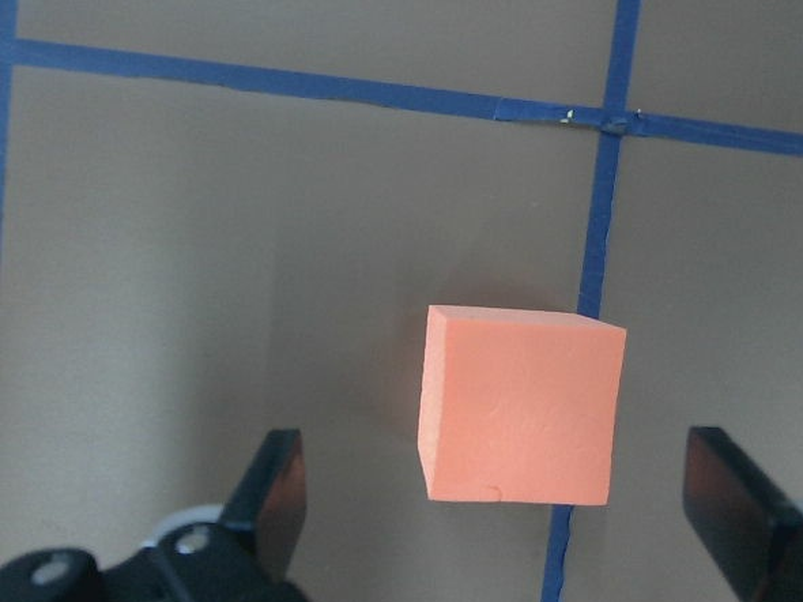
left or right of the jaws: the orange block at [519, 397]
Right.
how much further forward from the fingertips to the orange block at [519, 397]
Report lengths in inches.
Around 2.0 in.
